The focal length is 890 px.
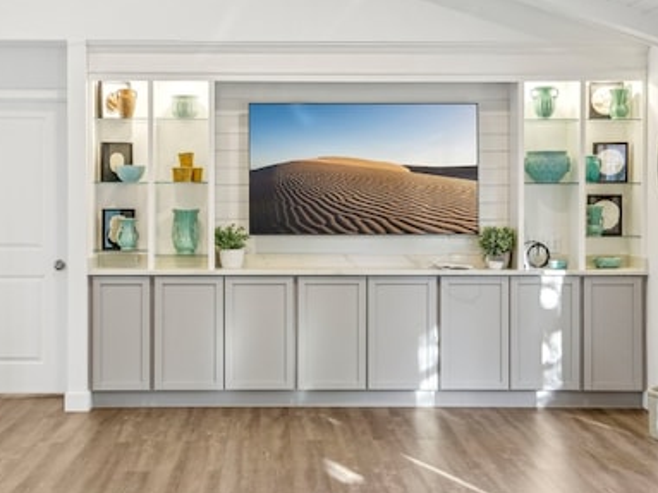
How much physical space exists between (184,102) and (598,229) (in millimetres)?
2977

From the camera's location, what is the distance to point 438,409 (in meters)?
5.94

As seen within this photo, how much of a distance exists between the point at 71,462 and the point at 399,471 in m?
1.71

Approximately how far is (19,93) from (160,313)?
1.83 metres

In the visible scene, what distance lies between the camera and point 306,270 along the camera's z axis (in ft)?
19.3

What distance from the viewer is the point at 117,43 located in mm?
5788

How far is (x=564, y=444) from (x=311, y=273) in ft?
6.11

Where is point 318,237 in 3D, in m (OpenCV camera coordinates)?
(-0.08, -0.06, 6.31)

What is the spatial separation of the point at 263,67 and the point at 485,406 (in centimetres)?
271

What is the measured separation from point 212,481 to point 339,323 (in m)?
1.82

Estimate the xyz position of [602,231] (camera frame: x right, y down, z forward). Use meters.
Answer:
(1.87, -0.11, 6.21)

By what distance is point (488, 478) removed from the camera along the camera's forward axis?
14.7 feet

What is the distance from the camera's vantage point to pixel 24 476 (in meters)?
4.39

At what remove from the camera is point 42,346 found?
20.2 ft

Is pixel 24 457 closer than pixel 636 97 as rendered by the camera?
Yes

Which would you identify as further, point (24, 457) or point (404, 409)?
point (404, 409)

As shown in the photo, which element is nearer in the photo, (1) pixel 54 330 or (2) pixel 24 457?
(2) pixel 24 457

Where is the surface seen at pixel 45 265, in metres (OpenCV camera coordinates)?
(-1.99, 0.13, 6.13)

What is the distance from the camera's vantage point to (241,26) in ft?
19.0

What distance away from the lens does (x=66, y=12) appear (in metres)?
5.71

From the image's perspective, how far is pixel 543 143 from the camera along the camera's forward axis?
6234 millimetres
